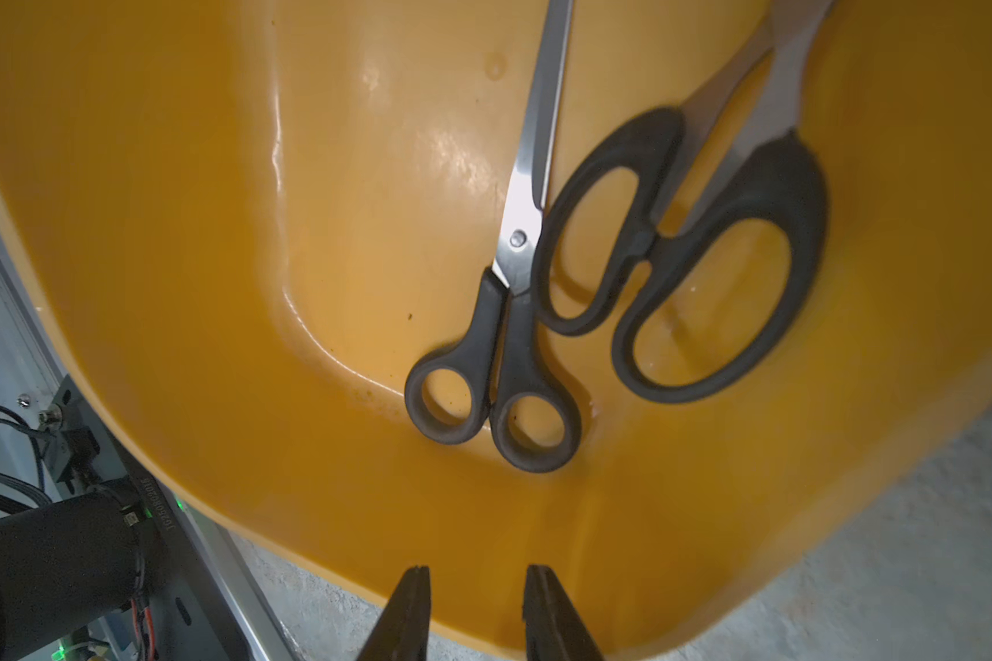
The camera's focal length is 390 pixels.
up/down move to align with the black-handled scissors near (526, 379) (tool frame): Up by 26mm
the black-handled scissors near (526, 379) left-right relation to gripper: Right
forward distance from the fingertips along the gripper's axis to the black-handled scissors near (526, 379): 45mm
